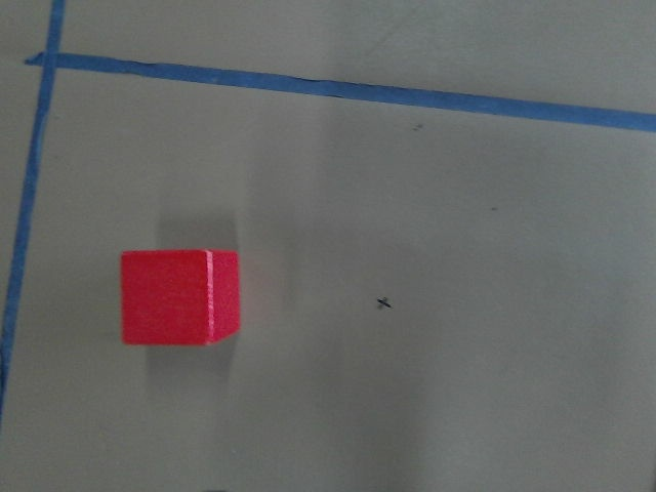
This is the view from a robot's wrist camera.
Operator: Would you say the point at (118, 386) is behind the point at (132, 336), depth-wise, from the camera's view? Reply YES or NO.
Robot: YES.
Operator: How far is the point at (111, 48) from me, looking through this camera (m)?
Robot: 0.308 metres.
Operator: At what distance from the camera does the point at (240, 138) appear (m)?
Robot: 0.296 metres.
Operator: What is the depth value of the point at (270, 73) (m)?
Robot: 0.296 metres.
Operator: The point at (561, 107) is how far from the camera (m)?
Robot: 0.277 metres.
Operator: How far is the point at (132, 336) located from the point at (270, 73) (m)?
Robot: 0.175 metres.
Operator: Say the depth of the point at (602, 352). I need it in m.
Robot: 0.270 metres.
